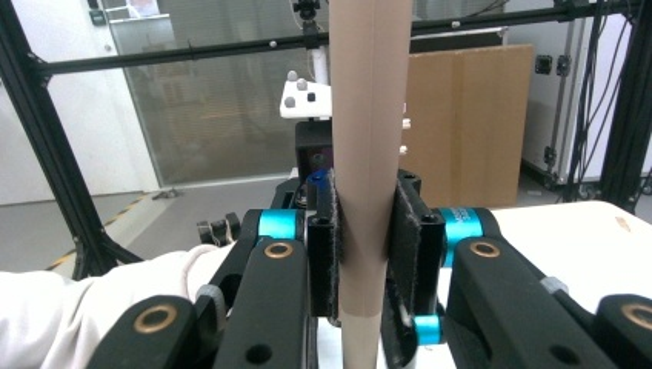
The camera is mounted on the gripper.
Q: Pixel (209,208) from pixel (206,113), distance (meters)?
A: 0.819 m
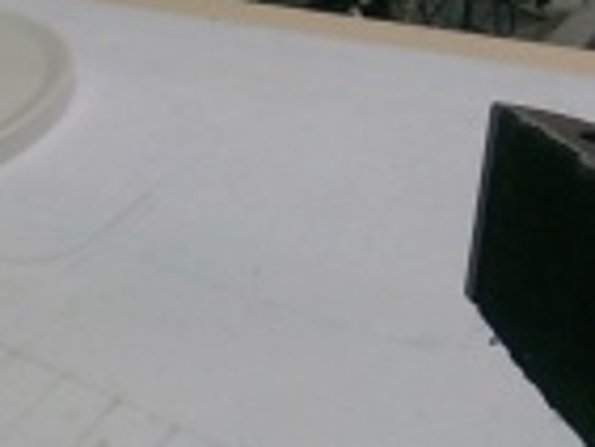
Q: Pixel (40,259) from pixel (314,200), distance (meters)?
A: 0.102 m
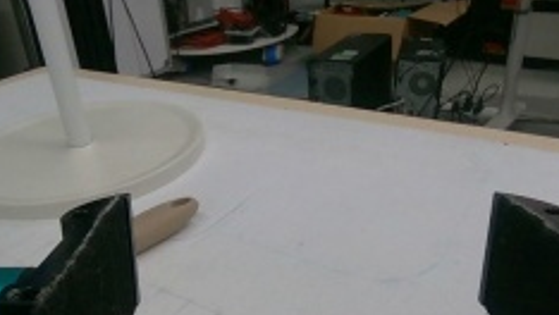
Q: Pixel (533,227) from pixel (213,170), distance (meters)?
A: 0.323 m
